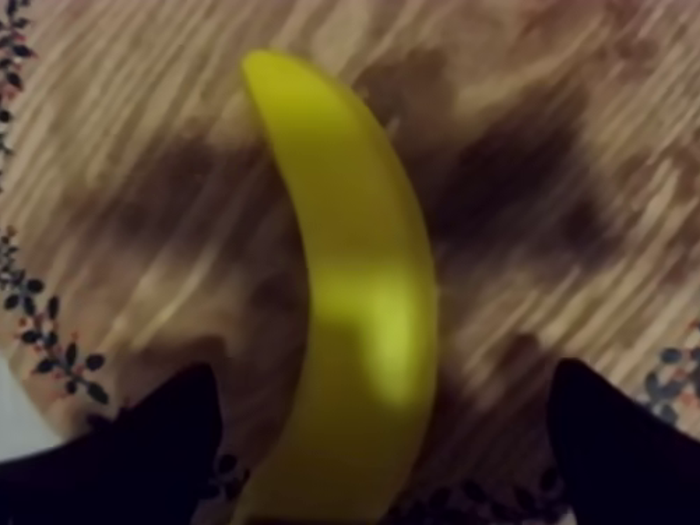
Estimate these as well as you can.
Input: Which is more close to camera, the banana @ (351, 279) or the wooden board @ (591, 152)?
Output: The banana, it seems.
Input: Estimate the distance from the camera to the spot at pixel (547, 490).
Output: Somewhere near 5 inches.
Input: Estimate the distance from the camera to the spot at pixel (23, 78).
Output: Somewhere near 6 inches.
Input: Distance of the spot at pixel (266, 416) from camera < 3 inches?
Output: nope
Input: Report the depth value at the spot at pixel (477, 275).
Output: That's 6 inches.
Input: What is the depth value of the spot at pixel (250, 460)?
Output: The spot at pixel (250, 460) sits about 6 inches away.
